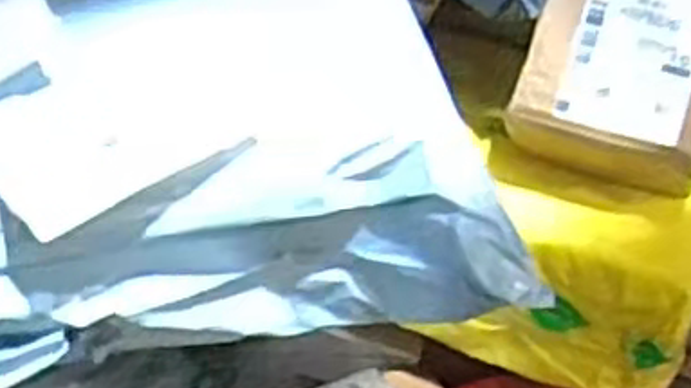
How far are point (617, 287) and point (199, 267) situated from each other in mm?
257

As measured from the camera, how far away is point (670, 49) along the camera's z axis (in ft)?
2.221

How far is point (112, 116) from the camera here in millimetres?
603

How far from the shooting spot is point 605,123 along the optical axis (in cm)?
67.4

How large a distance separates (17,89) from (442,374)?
1.196ft

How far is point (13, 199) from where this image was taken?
54.4cm

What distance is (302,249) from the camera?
2.019 feet

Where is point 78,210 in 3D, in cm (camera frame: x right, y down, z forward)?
(-12.1, 0.8, 54.1)

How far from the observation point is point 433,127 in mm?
592

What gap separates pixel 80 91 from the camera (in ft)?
2.039

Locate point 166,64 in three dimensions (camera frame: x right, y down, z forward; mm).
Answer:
(-96, -70, 645)

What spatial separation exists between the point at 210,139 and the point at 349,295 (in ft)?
0.382

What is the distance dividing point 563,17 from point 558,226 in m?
0.125

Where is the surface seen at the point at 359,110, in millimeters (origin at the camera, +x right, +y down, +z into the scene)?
(8, -42, 600)

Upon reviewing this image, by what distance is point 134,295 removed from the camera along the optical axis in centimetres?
58.2

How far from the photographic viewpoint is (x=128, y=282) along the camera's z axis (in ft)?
1.907

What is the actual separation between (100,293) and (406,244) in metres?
0.155
